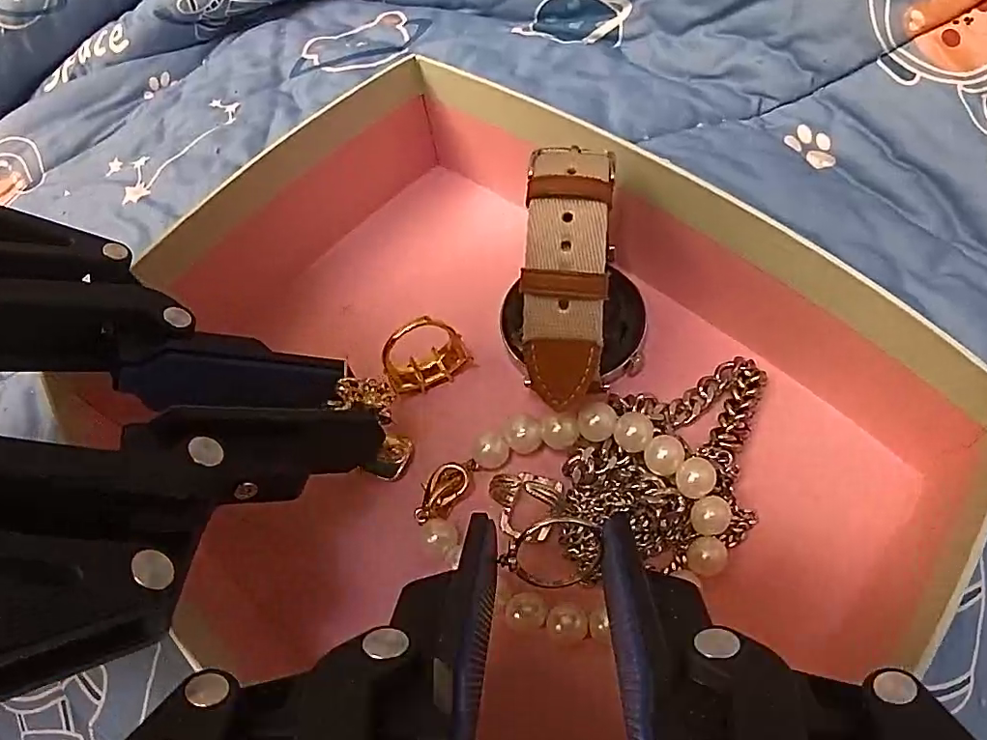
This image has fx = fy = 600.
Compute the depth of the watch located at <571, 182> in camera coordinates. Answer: Approx. 11.7 centimeters
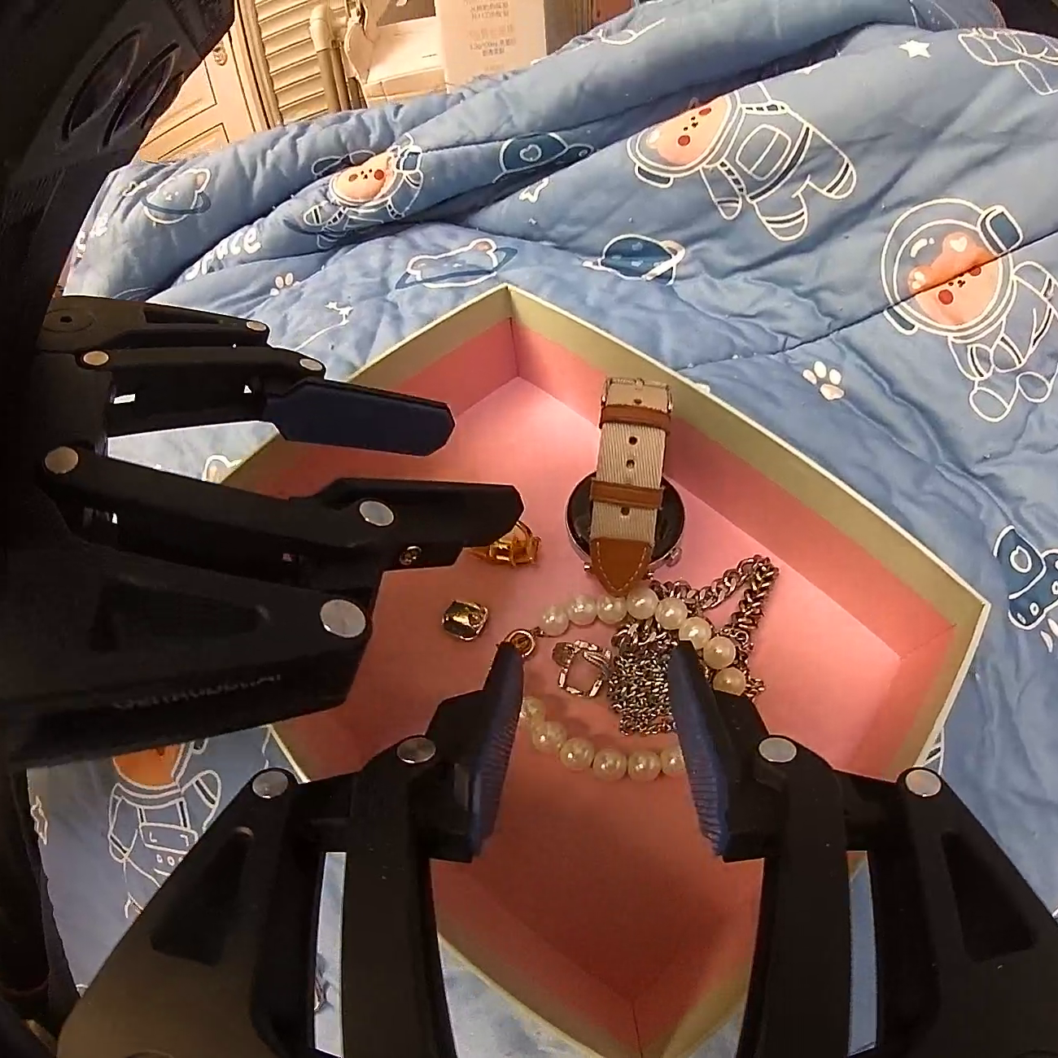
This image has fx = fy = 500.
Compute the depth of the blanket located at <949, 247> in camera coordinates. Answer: Approx. 15.3 centimeters
